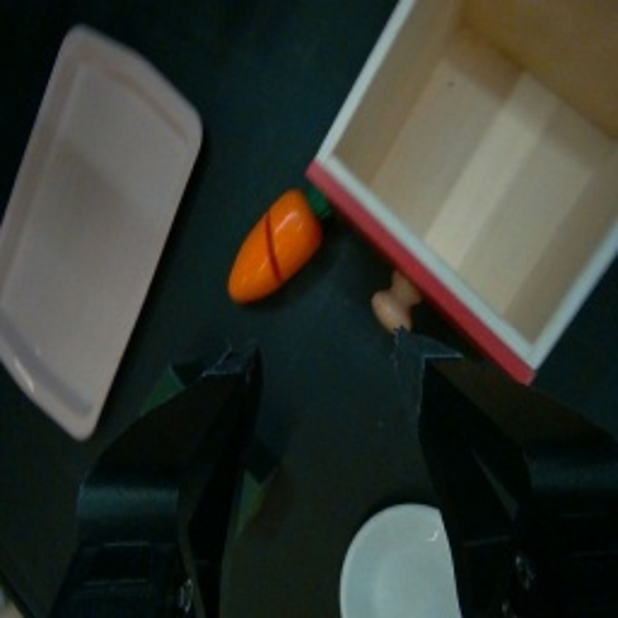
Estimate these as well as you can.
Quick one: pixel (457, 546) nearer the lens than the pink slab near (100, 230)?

Yes.

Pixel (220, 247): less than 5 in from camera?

No.

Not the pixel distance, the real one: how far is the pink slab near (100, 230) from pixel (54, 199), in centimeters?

Around 5.8 cm.

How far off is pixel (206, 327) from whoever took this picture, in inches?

Around 11.1 in.

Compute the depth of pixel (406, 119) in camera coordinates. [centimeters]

Around 24.3 cm.

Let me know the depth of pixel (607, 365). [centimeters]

Around 20.7 cm.

